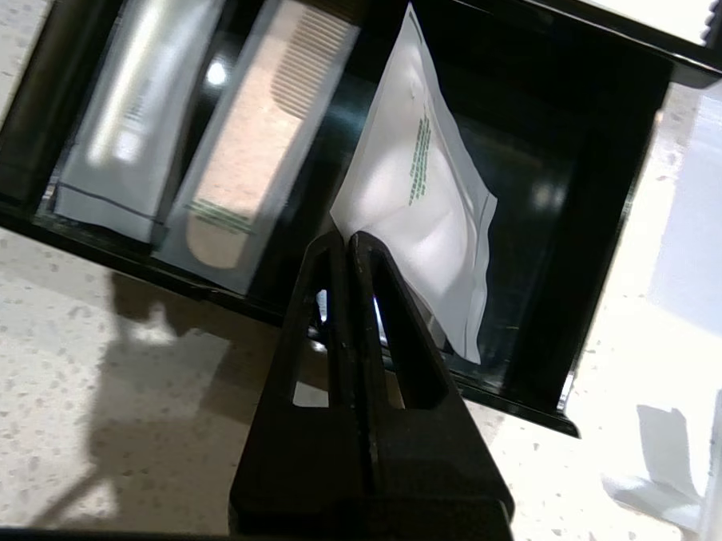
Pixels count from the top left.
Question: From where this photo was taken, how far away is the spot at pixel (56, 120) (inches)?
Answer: Depth: 7.2 in.

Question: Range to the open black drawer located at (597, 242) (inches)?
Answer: It's roughly 7.4 in from the lens.

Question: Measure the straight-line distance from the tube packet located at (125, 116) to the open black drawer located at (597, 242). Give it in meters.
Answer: Somewhere around 0.175 m.

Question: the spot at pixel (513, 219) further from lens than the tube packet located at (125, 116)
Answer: yes

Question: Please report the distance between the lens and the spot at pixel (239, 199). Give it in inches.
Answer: I'd say 7.8 in.

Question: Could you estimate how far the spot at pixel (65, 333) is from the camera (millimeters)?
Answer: Estimated at 193 mm.

